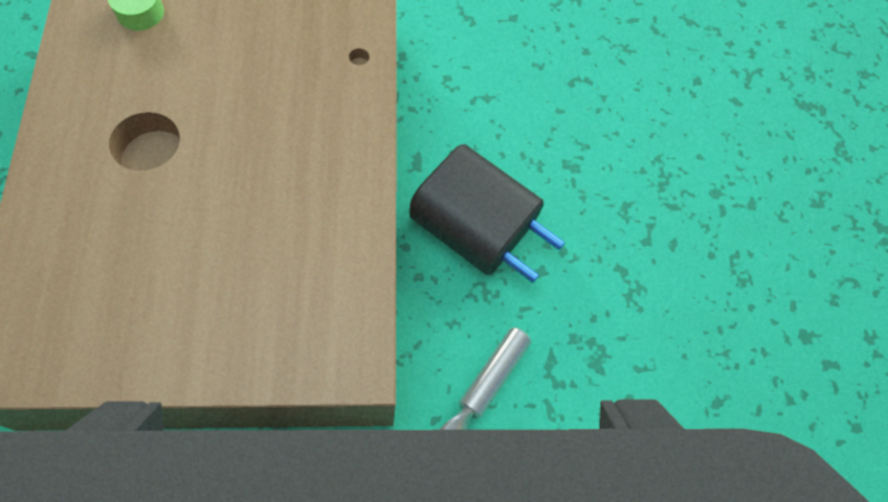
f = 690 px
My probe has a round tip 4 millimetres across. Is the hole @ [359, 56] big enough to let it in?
yes
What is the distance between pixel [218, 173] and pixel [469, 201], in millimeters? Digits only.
97
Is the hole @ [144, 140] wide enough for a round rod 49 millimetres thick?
no
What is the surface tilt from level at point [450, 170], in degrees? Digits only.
0
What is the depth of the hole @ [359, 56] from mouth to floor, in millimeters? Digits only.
6
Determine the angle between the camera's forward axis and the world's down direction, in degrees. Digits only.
23
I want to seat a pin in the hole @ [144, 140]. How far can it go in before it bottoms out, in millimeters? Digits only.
13
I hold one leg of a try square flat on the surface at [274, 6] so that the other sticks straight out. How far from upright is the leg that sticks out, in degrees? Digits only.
0
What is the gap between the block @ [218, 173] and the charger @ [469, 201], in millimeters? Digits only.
6
